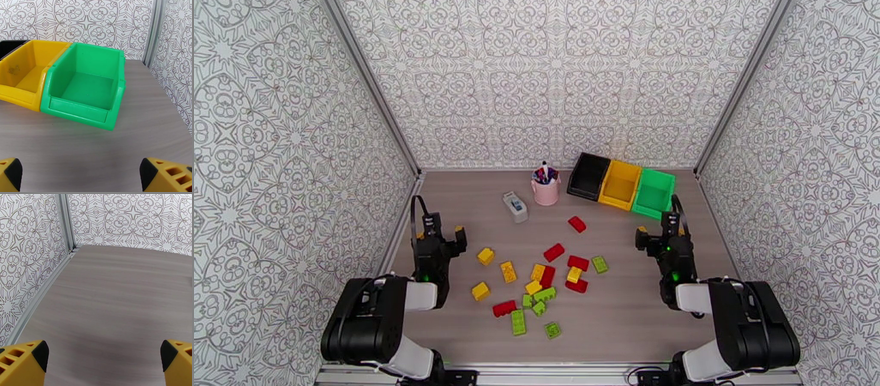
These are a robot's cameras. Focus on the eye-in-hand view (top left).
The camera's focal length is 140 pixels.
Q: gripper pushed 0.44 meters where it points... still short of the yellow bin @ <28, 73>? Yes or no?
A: No
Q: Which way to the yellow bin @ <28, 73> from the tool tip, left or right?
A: left
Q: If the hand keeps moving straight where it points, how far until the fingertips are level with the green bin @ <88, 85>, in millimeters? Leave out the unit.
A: 239
